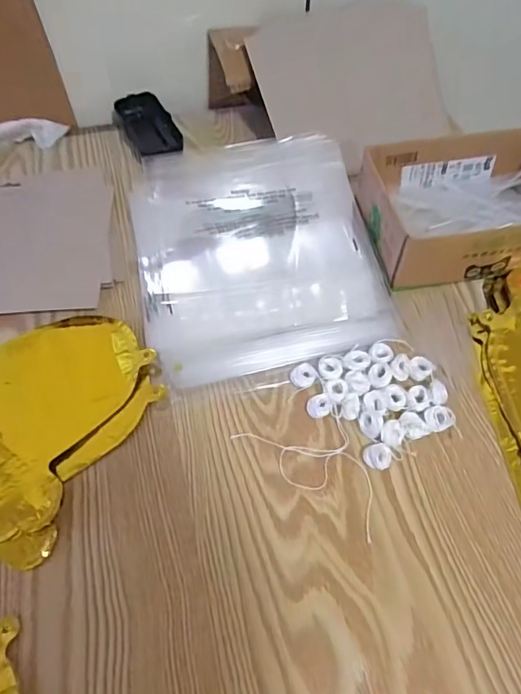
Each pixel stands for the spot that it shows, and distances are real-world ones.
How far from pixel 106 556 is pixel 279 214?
34.7 centimetres

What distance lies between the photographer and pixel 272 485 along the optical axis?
0.36 meters

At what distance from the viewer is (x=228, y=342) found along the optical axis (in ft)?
1.40

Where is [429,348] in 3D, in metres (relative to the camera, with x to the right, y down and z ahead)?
(0.147, 0.001, 0.423)

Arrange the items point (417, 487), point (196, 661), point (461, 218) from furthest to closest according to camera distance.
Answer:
point (461, 218)
point (417, 487)
point (196, 661)

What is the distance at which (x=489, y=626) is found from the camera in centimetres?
31.7

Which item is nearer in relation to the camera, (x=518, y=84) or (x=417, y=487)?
(x=417, y=487)

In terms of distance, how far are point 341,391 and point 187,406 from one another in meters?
0.13

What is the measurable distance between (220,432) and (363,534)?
13.1cm

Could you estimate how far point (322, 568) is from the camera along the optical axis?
33.4 centimetres

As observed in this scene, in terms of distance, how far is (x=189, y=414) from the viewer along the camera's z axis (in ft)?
1.29

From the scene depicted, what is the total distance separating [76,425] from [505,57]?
5.095ft

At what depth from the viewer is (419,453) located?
37.8cm

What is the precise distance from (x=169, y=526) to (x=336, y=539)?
120 millimetres

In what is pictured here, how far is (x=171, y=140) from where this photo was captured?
571 mm

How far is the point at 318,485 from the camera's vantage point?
0.36 metres

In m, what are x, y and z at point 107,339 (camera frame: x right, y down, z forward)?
(-0.133, -0.006, 0.424)

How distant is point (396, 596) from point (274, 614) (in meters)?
0.08

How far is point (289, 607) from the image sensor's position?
321 mm

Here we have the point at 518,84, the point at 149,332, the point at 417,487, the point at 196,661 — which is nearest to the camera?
the point at 196,661

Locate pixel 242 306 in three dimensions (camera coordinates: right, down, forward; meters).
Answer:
(-0.017, -0.037, 0.440)

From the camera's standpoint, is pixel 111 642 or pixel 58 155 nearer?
pixel 111 642

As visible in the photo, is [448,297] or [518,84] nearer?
[448,297]
